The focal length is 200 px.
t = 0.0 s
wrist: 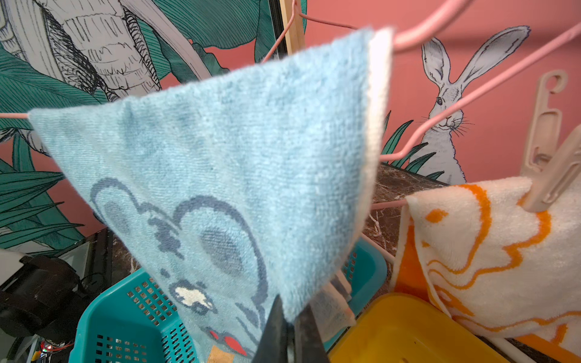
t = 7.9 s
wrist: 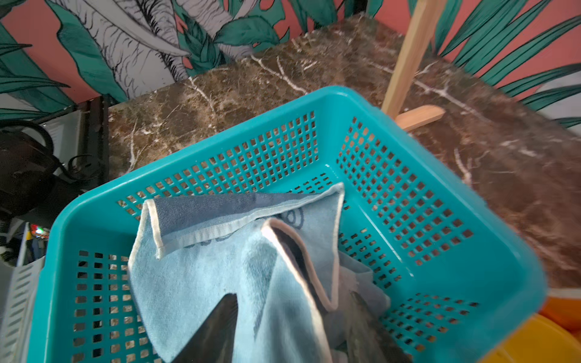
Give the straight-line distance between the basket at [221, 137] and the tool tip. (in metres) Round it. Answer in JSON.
{"result_m": 0.19}
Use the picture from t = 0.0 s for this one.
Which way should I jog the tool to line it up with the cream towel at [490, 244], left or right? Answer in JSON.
{"result": "right"}
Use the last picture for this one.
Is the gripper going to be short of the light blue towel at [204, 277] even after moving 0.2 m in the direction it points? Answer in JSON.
{"result": false}
